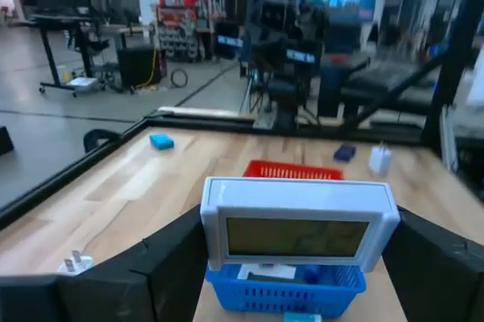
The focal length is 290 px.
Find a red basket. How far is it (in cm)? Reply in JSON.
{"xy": [264, 169], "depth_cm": 48.8}
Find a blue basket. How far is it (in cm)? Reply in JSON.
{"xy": [323, 299], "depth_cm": 27.2}
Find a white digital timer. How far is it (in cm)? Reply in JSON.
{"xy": [297, 222], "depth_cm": 8.9}
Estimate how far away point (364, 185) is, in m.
0.093
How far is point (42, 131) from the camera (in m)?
2.680
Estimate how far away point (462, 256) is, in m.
0.066
